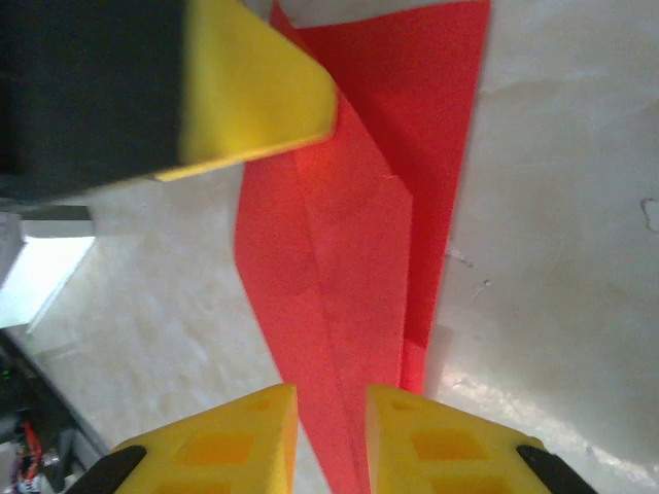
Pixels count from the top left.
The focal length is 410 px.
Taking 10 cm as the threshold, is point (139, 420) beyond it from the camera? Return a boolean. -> true
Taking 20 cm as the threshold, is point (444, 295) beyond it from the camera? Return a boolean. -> false
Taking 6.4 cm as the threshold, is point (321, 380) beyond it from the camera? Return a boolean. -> true
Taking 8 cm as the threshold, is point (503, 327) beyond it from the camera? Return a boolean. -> true
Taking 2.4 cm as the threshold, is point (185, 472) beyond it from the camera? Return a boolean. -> true
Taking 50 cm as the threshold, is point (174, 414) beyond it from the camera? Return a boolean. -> false
